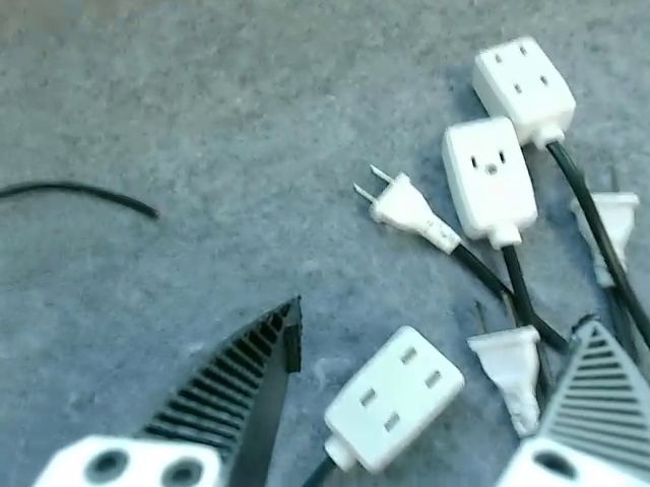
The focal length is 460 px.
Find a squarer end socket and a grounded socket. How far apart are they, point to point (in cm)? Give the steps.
Squarer end socket: at (524, 89), depth ≈ 20.5 cm
Grounded socket: at (489, 177), depth ≈ 19.4 cm
Difference in the image plane ≈ 4.5 cm
Depth difference = 20.5 − 19.4 = 1.1 cm
Total distance = √(difference in the image plane² + depth difference²) = √(4.5² + 1.1²) = 4.6 cm
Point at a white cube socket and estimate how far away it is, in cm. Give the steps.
Position in the image: (395, 407)
Edge pixels: (346, 446), (439, 351)
Span in the image = √((439 − 346)² + (446 − 351)²) = 133 px
Physical span ≈ 4.8 cm
Depth = focal length × physical span / span in the image = 460 × 4.8 / 133 = 16.6 cm
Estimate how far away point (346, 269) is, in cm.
20.4
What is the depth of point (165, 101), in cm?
25.6
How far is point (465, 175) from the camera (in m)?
0.195
